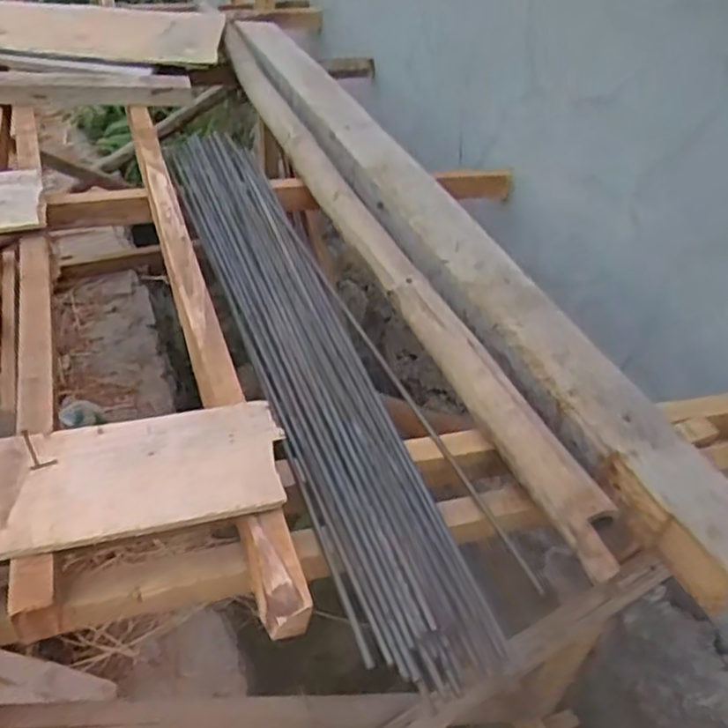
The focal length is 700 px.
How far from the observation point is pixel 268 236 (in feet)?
3.751

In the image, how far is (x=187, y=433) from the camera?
29.28 inches

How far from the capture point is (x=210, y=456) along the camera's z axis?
72.3 cm

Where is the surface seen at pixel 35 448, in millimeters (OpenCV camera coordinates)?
(-331, 85, 709)

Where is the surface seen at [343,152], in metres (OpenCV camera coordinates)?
(-0.040, -0.406, 1.346)

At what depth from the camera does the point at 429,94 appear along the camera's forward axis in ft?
5.577

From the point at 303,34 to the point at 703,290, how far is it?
5.608 feet

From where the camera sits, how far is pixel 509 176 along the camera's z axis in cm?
148.5

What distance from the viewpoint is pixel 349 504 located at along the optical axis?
0.751 meters

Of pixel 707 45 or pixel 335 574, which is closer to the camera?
pixel 335 574

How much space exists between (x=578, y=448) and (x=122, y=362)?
174.2 cm

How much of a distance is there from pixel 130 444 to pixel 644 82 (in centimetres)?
87.7

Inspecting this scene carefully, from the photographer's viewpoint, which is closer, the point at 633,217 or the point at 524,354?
the point at 524,354

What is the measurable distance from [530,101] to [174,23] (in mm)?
945

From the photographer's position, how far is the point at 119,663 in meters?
1.541

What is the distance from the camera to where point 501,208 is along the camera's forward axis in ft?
5.037

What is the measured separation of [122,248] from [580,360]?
2.283 m

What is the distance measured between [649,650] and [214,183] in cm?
117.8

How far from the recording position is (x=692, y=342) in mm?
1123

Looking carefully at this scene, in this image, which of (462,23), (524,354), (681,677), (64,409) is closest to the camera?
(524,354)

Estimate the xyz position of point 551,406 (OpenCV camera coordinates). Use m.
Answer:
(0.228, 0.052, 0.854)

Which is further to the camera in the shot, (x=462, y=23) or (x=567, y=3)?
(x=462, y=23)

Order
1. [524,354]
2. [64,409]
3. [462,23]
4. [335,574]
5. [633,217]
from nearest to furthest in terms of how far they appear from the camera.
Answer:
[335,574]
[524,354]
[633,217]
[462,23]
[64,409]
